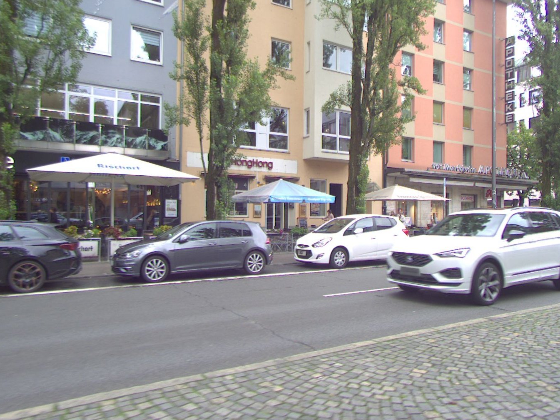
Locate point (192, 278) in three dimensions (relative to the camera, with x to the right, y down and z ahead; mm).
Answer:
(-2077, 1566, 9776)

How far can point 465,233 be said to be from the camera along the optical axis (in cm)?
781

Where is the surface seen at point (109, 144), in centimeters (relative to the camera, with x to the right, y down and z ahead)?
(-747, -277, 1785)

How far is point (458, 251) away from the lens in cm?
732

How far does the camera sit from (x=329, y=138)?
24.8m

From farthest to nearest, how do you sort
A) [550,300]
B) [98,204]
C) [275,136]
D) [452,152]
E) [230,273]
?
1. [452,152]
2. [98,204]
3. [275,136]
4. [230,273]
5. [550,300]

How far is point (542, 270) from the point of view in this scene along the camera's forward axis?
7939 mm

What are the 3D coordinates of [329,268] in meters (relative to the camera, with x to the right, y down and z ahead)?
(1.38, 1.57, 11.41)

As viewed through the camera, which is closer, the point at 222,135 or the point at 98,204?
the point at 222,135

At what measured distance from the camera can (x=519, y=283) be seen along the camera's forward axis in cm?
874

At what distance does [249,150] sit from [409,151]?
12.6m

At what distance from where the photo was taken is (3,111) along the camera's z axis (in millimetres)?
12367

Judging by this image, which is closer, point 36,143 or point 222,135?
point 222,135

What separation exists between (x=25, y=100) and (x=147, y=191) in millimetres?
11673

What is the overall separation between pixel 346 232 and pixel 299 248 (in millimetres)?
1526

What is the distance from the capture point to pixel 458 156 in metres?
31.6

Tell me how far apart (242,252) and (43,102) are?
18.3 m

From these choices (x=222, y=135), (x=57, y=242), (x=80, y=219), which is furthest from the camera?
(x=80, y=219)

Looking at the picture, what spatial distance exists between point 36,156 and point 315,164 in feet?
48.6

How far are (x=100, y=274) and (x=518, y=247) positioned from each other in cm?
947

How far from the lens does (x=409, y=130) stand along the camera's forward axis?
29.0 meters

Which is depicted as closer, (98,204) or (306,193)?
(306,193)

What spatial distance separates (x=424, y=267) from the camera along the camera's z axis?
25.7ft
